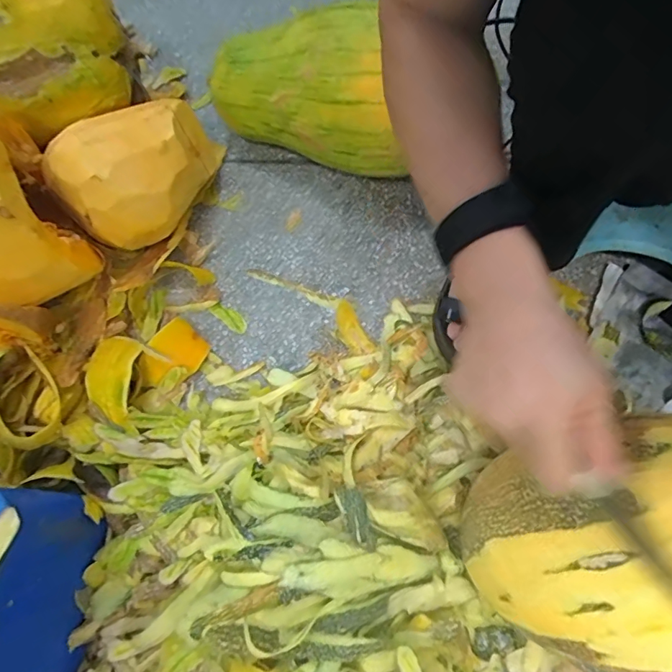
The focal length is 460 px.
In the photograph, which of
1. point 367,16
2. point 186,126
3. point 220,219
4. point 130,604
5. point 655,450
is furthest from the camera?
point 220,219

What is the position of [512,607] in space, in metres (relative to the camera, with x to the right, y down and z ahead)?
(0.122, 0.187, 0.320)

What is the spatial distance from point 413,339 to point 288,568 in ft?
0.854

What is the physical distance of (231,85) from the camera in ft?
1.736

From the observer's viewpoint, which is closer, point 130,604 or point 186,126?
point 130,604

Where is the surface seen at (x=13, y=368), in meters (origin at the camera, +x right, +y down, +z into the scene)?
(-0.330, 0.033, 0.475)

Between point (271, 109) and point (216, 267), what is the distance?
18.9cm

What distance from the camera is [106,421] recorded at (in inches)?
17.94

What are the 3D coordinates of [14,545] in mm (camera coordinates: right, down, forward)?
(-218, 142, 314)

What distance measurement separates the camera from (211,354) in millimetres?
512

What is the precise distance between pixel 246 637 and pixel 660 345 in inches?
19.32

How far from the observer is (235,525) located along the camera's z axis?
0.383 meters

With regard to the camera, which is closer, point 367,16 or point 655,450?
point 655,450

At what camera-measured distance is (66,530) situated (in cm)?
38.0

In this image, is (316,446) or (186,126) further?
(186,126)

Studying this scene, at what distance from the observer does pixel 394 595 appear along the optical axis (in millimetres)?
392

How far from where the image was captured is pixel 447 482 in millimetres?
430

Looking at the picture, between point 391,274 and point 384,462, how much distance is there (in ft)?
0.750

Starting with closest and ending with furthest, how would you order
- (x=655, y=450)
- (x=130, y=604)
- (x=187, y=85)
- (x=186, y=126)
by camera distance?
(x=655, y=450) → (x=130, y=604) → (x=186, y=126) → (x=187, y=85)

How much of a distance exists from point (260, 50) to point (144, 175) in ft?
0.612

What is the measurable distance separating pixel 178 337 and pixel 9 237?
0.565ft

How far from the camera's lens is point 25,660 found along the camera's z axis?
1.118ft

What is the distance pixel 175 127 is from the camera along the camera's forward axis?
1.629 ft
